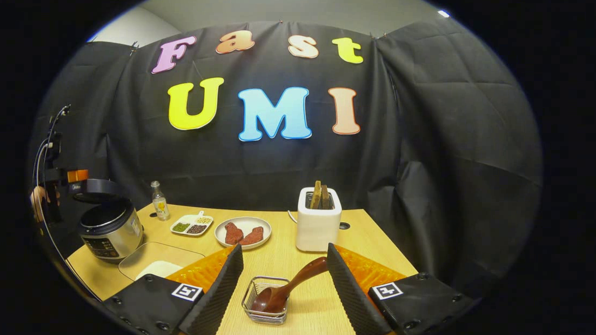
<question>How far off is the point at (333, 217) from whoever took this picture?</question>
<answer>about 442 mm</answer>
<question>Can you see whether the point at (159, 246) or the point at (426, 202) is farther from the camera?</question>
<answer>the point at (426, 202)</answer>
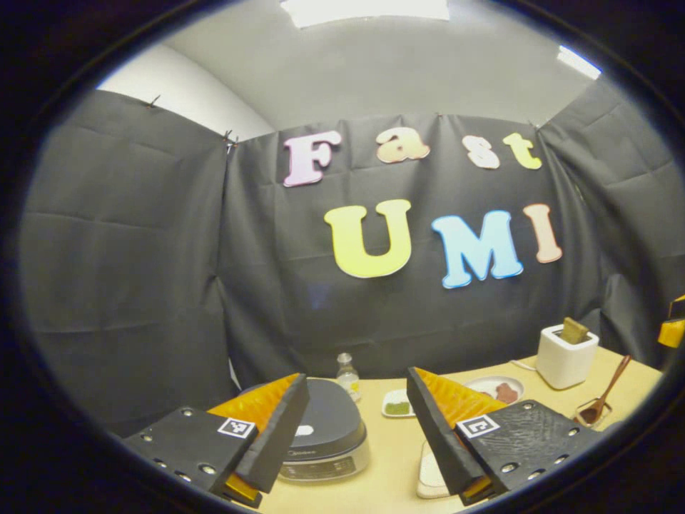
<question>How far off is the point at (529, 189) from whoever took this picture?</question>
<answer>about 797 mm</answer>
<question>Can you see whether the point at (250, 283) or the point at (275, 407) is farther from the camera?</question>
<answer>the point at (250, 283)</answer>
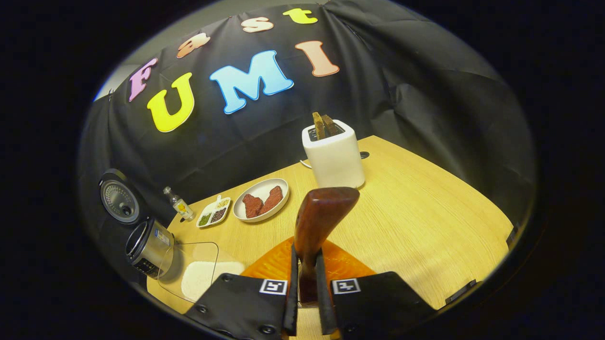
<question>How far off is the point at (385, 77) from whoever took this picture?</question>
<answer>about 689 mm</answer>
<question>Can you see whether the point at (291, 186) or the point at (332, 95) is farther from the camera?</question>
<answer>the point at (332, 95)</answer>
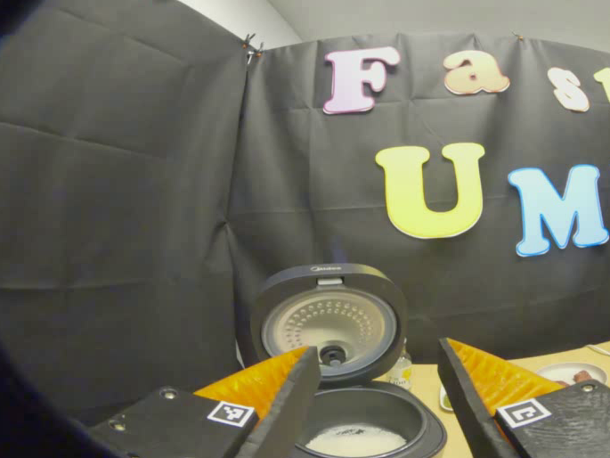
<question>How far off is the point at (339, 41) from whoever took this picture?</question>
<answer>about 1027 mm</answer>
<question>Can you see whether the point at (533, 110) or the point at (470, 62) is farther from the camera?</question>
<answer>the point at (470, 62)</answer>
